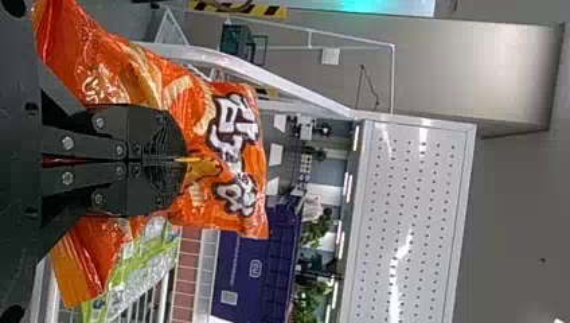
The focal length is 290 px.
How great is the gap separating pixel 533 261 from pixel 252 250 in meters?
2.011

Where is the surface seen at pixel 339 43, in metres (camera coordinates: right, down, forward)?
(0.398, -0.855, 2.131)

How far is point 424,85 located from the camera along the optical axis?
2.085m

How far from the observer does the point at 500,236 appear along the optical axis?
2.328m

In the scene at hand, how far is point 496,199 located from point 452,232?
244.6 centimetres

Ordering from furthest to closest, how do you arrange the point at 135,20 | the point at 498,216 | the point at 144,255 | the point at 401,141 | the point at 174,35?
the point at 498,216
the point at 174,35
the point at 135,20
the point at 401,141
the point at 144,255

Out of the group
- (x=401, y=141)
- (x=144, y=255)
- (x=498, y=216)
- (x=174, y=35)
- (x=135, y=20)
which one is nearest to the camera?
(x=144, y=255)

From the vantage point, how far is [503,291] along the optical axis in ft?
7.215

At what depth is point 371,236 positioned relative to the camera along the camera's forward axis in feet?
1.711

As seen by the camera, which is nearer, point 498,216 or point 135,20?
point 135,20

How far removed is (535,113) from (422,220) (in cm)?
214.3

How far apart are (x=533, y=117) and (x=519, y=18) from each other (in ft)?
4.250

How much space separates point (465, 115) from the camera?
2050 millimetres

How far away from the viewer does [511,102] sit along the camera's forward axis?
2017 mm

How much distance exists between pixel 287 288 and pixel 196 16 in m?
2.077

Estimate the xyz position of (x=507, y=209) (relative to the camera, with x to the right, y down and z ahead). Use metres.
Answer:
(1.768, 0.389, 2.291)

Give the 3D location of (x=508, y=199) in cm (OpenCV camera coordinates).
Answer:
(178.2, 31.5, 229.7)

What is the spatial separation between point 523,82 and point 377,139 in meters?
2.171

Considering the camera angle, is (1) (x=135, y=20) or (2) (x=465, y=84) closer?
(1) (x=135, y=20)

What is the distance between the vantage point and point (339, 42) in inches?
83.88

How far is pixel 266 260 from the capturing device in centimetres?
117.1

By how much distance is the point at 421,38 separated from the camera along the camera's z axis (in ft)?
6.870
